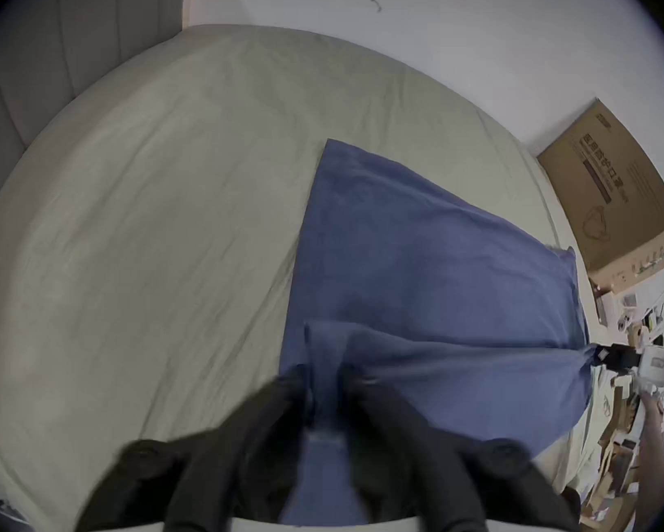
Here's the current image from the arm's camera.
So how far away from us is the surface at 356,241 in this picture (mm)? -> 186 millimetres
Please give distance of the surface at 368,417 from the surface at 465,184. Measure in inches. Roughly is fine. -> 13 inches
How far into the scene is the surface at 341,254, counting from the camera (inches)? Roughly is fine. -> 7 inches
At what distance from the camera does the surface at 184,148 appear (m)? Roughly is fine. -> 0.17 metres
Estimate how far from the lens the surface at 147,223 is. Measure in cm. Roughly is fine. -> 14 centimetres
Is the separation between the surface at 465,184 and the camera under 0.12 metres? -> no
